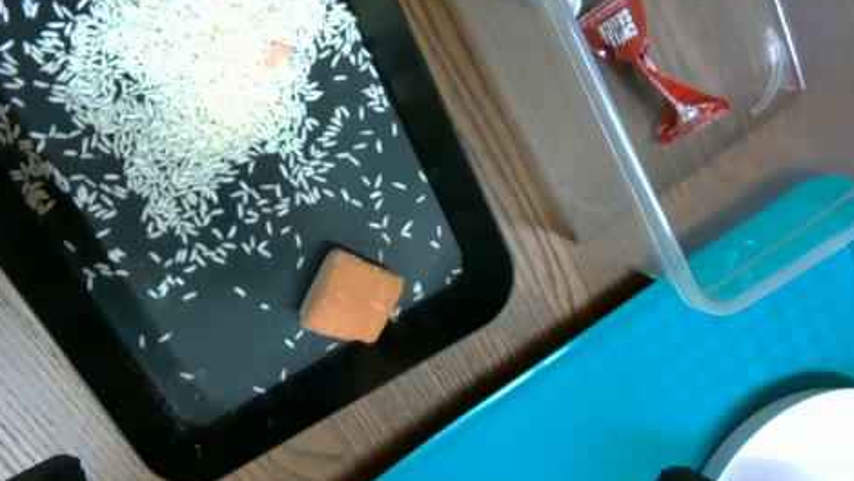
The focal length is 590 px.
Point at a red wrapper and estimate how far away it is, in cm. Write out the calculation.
Position in the image: (614, 24)
Edges: (607, 1), (699, 130)
Size in pixels = sqrt((699 - 607)^2 + (130 - 1)^2) = 158 px
Real size: about 8.0 cm
Depth = focal length * real size / size in pixels = 590 * 8.0 / 158 = 29.9 cm
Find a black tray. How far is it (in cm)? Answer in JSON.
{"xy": [210, 394], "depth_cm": 29.3}
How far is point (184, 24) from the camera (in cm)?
25.4
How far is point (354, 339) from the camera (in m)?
0.28
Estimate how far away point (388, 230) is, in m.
0.29
